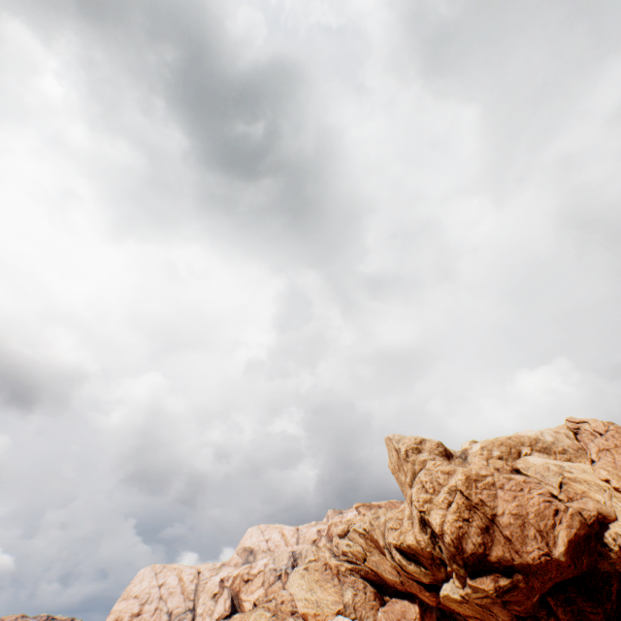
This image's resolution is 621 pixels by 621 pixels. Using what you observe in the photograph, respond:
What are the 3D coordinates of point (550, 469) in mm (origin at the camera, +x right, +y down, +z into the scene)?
(40098, 26489, 51844)

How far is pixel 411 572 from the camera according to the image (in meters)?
63.5

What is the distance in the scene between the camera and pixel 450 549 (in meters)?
45.4

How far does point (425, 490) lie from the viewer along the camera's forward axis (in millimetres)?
52031

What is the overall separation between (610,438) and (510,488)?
22.1 m

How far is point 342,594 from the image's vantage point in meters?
78.0

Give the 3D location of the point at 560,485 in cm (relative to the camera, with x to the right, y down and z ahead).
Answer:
(3940, 2762, 4897)

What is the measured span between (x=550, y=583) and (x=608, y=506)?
14.0 meters

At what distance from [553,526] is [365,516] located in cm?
4719

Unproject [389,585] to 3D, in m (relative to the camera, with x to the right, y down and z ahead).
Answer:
(19.37, 67.39, 76.06)

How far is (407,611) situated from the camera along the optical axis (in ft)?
223

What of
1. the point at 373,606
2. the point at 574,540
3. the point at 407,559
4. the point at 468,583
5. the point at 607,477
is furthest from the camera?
the point at 373,606

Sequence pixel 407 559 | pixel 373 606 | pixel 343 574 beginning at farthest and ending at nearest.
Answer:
pixel 343 574 → pixel 373 606 → pixel 407 559

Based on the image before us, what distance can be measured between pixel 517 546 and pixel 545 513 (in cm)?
597

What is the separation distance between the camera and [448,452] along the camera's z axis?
61.6 meters

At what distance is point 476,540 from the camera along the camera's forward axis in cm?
4409

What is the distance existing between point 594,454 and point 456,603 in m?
37.9

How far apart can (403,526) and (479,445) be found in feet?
81.3

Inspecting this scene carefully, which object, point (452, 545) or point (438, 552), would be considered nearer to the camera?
point (452, 545)

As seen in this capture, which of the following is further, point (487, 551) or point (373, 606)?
point (373, 606)

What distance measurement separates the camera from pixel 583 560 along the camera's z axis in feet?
137

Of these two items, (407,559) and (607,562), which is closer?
(607,562)

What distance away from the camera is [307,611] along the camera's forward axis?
79.1m
